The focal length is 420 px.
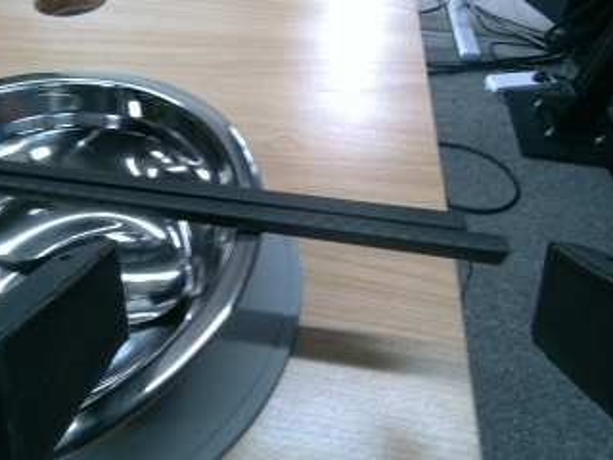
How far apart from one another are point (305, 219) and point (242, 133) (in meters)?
0.12

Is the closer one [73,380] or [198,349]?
[73,380]

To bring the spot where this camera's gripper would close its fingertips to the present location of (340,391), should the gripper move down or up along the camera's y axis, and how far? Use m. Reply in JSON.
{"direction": "down", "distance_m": 0.047}

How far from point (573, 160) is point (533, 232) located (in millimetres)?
317

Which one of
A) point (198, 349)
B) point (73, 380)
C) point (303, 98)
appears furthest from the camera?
point (303, 98)

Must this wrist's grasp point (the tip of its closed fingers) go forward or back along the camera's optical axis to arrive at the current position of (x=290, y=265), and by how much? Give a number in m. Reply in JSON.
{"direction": "forward", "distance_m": 0.050}

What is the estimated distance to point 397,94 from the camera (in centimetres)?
24.4

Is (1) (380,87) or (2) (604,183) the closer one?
(1) (380,87)

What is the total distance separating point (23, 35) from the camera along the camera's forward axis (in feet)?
0.85

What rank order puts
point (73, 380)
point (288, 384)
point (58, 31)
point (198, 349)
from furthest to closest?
point (58, 31) > point (288, 384) > point (198, 349) > point (73, 380)

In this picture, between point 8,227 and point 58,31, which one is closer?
point 8,227

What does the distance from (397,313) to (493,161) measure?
1138 mm

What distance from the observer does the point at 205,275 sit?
0.14 m

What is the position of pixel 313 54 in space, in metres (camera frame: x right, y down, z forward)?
(0.004, -0.112, 0.266)

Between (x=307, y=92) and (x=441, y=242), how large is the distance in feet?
0.52

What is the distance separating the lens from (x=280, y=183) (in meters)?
0.20

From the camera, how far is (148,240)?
153 millimetres

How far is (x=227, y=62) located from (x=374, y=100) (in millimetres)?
94

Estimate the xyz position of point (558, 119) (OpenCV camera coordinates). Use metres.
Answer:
(0.729, -0.320, 1.227)

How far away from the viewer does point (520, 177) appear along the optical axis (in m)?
1.13

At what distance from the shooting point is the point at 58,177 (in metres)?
0.12

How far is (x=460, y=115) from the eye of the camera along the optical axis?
50.72 inches

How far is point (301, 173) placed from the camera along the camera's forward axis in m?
0.20

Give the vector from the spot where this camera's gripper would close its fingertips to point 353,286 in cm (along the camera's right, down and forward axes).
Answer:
(1.4, 1.6, 5.0)

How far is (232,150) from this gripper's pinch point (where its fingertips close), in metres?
0.05

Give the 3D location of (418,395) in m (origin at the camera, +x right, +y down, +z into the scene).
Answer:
(0.037, 0.055, 0.139)

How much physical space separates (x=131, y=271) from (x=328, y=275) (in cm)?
7.3
